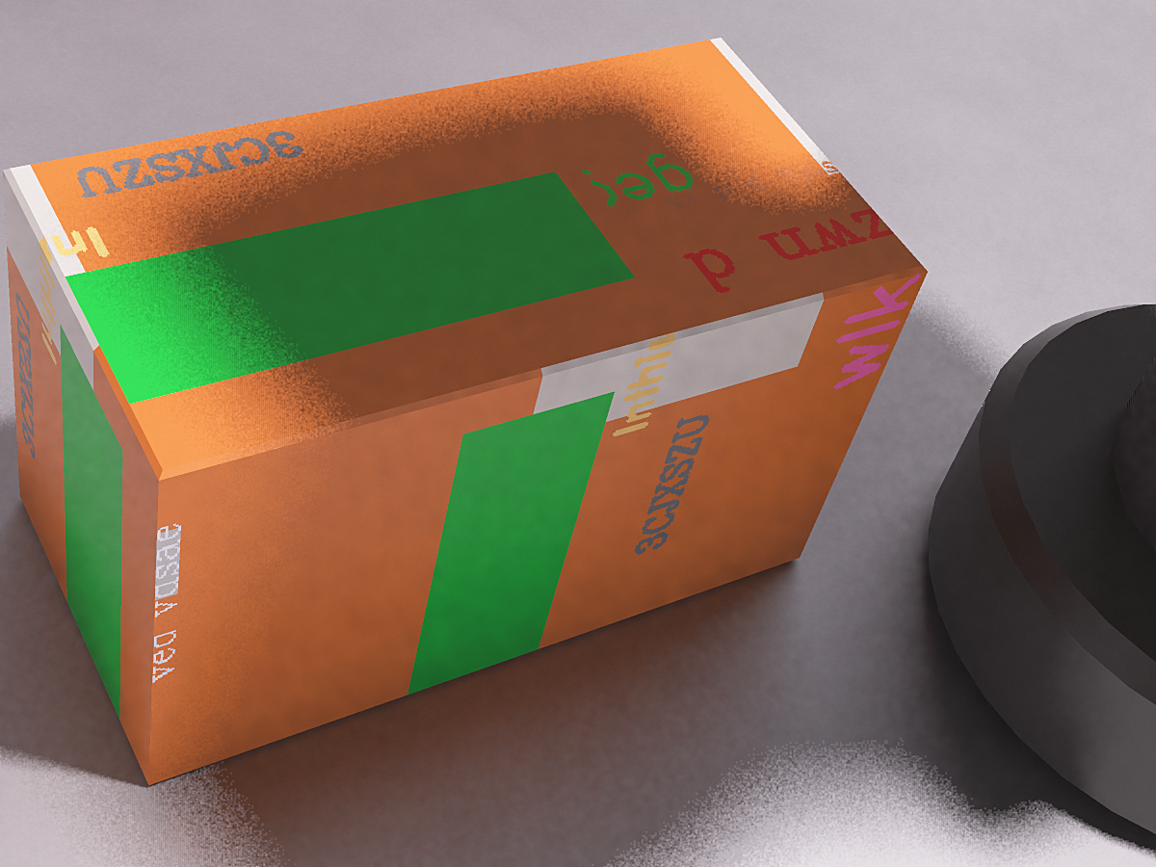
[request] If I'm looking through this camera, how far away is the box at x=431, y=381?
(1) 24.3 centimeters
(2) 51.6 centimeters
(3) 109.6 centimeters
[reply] (1)
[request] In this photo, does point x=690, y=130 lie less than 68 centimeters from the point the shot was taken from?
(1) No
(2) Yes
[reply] (2)
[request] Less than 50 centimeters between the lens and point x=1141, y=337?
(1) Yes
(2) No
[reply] (1)
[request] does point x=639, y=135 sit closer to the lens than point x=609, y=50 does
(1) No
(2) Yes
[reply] (2)
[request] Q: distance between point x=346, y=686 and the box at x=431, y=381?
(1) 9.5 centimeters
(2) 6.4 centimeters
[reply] (2)
